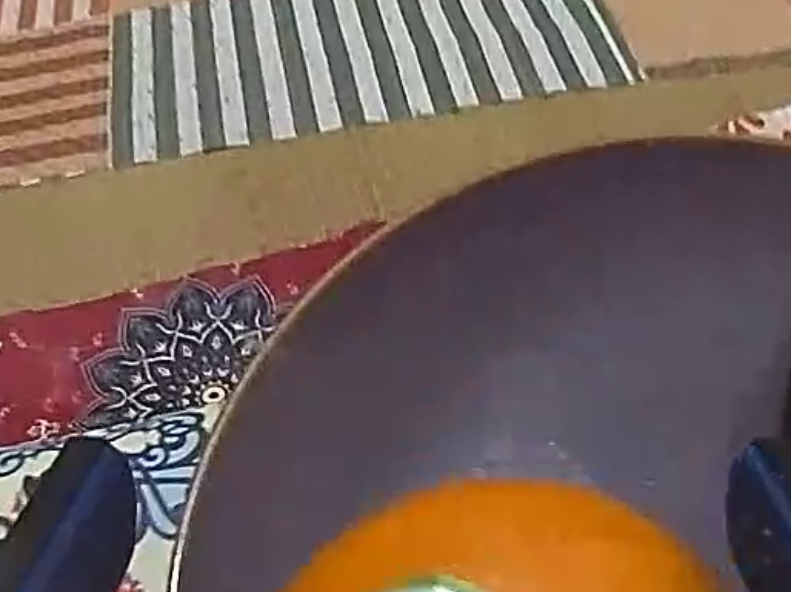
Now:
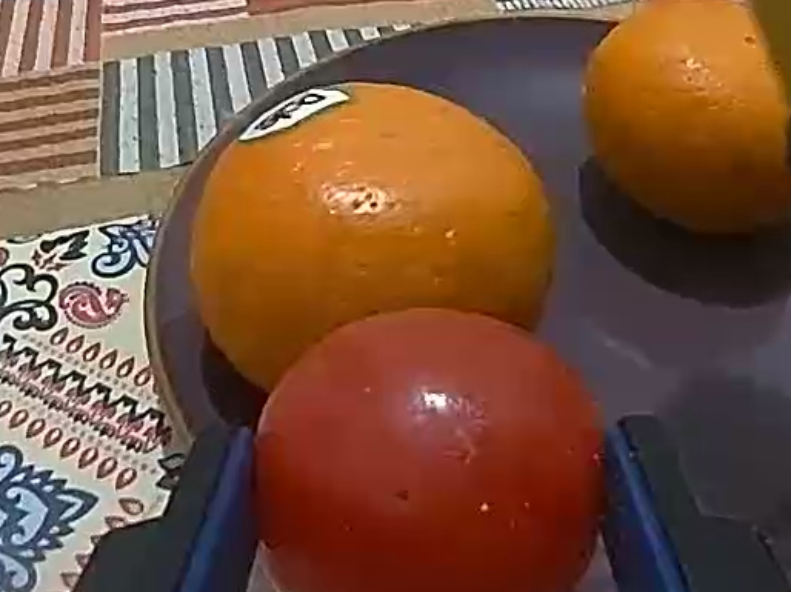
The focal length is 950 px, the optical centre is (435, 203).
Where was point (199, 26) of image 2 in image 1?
out of view
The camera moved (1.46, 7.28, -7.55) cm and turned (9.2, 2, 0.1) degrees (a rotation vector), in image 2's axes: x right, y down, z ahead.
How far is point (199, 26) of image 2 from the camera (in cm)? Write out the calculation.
Same point in image 1: out of view, so can't triangulate
Depth ~ 66.4 cm
